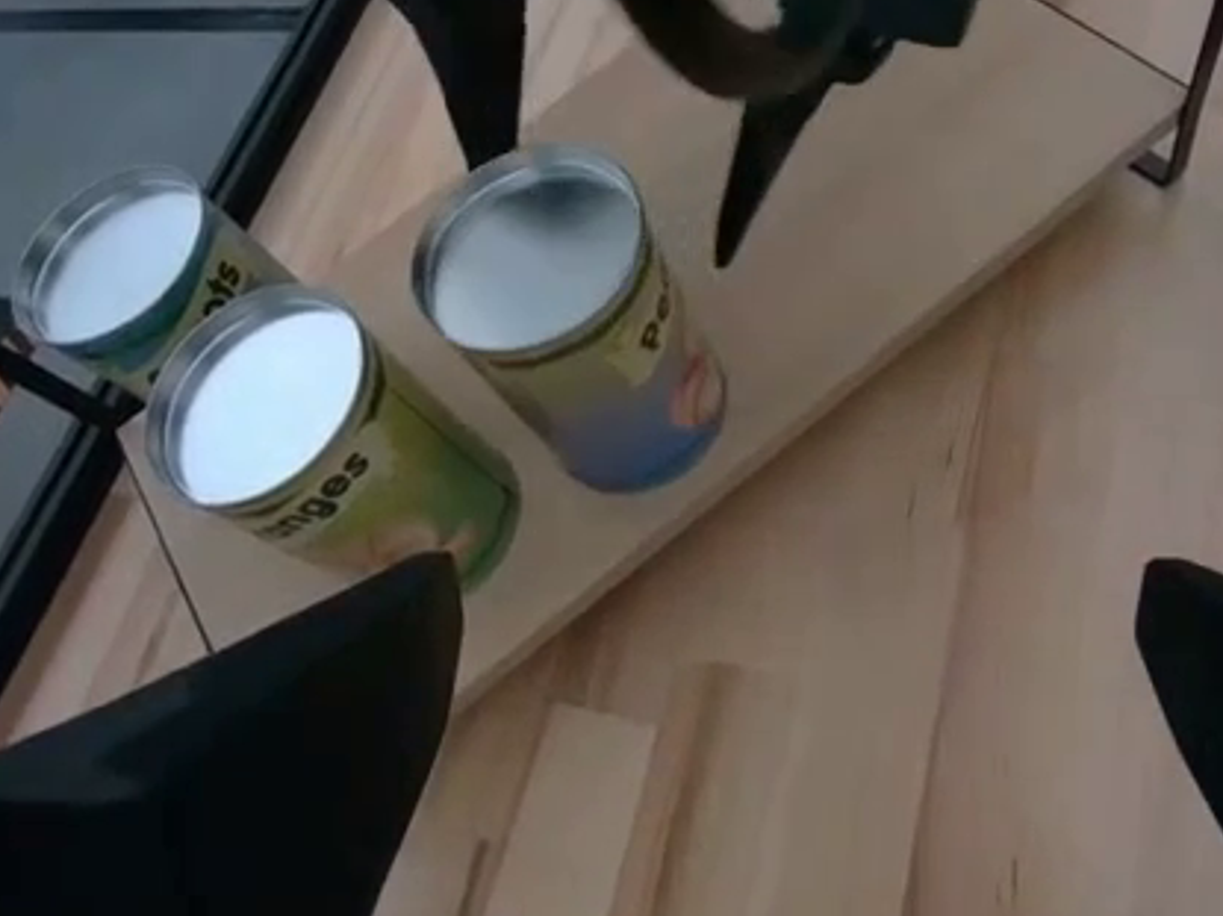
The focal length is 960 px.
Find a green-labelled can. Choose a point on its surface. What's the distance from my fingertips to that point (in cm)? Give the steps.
Where the fingertips would meet: at (822, 612), depth ≈ 11.0 cm
Green-labelled can: at (142, 257), depth ≈ 29.7 cm
Forward = object depth − fingertip depth = 29.7 − 11.0 = 18.7 cm
Right of the fingertips ≈ -19.6 cm
Down from the fingertips ≈ -7.8 cm
Distance = √(forward² + right² + down²) = √(18.7² + (-19.6)² + (-7.8)²) = 28.2 cm
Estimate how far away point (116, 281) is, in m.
0.295
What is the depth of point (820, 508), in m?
0.364
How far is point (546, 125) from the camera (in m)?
0.419
